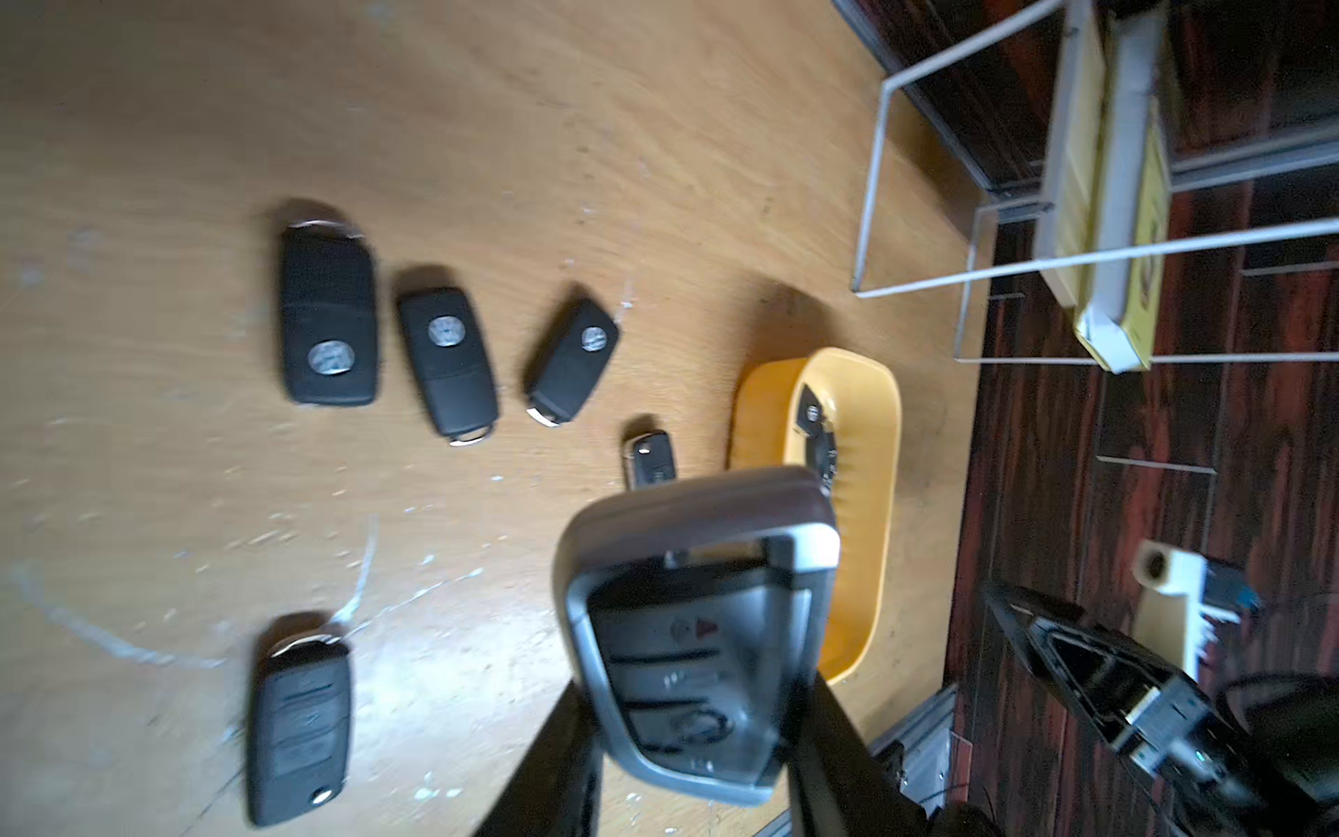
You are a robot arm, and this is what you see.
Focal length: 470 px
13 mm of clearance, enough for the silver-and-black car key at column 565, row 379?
No.
